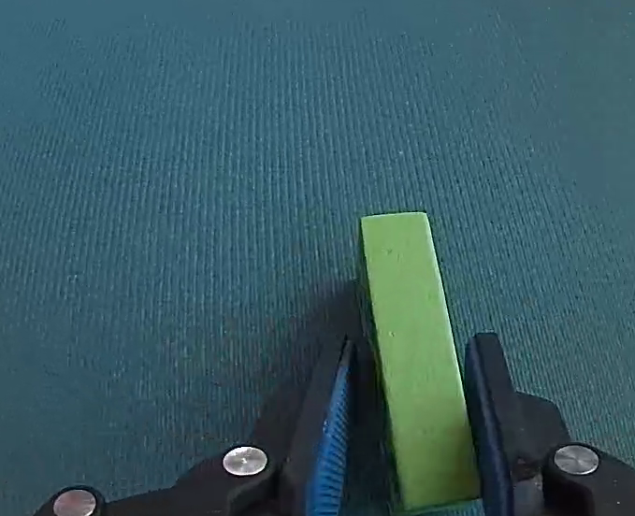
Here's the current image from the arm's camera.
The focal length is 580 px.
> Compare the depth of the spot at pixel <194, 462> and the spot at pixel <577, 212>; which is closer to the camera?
spot at pixel <194, 462>
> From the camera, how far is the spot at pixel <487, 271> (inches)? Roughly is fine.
6
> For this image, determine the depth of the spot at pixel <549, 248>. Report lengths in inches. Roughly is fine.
6
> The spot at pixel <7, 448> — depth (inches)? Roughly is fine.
5
